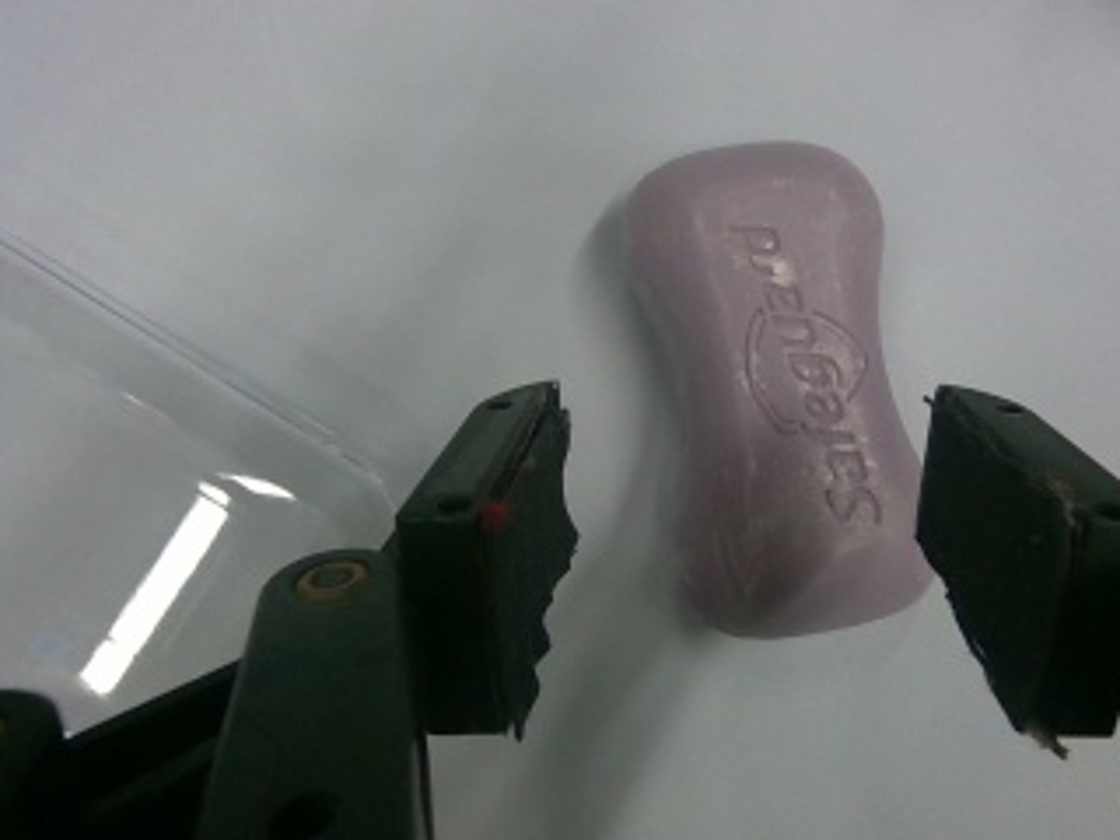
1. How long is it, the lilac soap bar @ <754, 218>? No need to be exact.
Probably 9 cm.
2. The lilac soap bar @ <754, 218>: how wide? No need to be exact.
Approximately 4 cm.
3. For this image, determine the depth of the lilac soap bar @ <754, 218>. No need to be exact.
Estimated at 14 cm.
